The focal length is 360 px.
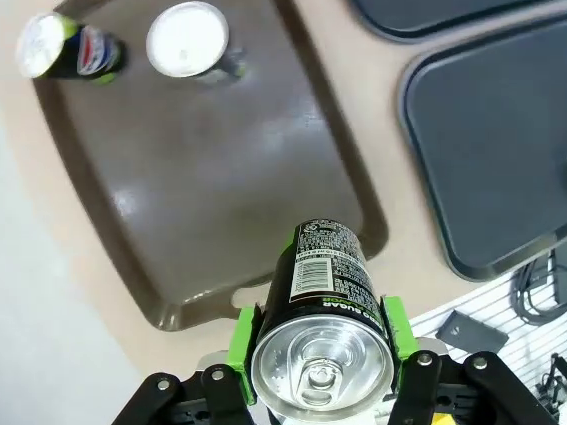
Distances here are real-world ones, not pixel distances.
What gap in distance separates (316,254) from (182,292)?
294 mm

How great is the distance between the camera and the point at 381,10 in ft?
1.01

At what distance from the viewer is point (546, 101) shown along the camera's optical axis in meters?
0.32

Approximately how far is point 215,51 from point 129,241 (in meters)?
0.25

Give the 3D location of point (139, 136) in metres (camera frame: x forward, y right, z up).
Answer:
(0.352, -0.150, 0.080)

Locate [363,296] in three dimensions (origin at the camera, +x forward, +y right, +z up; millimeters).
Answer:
(122, 28, -29)

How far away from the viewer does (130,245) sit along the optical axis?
0.39 m

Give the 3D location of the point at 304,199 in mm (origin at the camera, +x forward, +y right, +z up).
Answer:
(364, 21, 13)

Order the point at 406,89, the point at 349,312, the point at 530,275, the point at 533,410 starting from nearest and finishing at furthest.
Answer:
the point at 533,410
the point at 349,312
the point at 406,89
the point at 530,275

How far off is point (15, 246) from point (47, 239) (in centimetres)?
6.8

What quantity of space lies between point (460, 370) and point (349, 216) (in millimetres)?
277

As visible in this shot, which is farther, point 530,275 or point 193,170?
point 530,275

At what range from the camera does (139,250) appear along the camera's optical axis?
39.0cm

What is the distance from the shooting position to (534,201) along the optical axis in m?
0.35

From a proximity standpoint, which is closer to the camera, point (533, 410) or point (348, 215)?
point (533, 410)

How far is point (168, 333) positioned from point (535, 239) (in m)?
0.47

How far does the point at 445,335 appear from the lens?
1.843 ft

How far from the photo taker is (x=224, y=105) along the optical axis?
0.34 meters

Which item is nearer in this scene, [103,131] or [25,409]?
[103,131]

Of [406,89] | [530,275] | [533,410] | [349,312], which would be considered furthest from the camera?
[530,275]

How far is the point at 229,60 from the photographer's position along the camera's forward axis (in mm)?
327

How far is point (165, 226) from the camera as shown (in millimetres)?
380

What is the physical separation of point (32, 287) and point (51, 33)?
360mm
